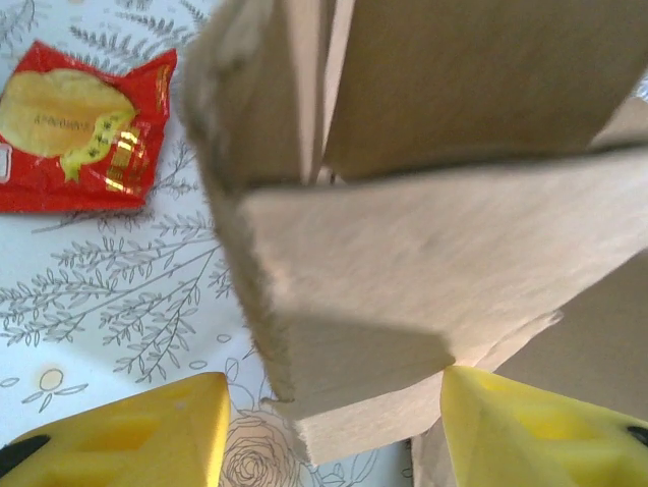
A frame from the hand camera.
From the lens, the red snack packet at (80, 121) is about 188 mm away.
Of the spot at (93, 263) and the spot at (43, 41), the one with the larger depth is the spot at (43, 41).
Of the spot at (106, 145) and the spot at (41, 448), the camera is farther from the spot at (106, 145).
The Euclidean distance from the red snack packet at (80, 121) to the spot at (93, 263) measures 68 mm.
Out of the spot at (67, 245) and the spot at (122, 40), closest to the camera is the spot at (67, 245).
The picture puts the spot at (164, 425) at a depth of 68 mm.
